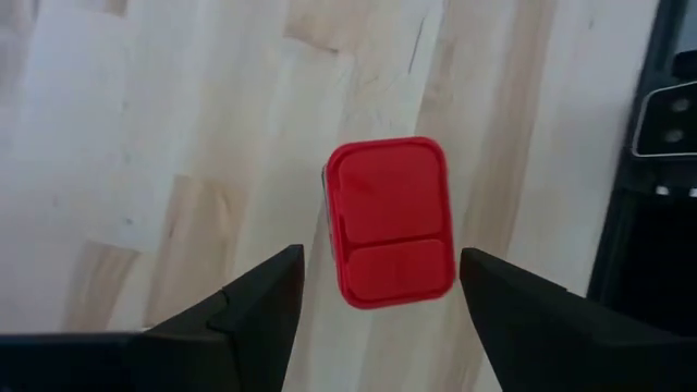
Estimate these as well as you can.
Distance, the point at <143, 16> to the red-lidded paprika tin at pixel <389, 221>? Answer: Best guess: 183 mm.
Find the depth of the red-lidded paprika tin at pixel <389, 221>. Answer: It's 136 mm away.
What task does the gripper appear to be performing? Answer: Reaching to grasp the red-topped item.
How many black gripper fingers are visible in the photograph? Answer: Two fingers.
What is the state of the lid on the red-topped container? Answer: The lid is shut.
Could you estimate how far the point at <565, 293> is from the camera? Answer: That's 74 mm.
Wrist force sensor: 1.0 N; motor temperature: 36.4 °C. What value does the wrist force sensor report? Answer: 1.0 N.
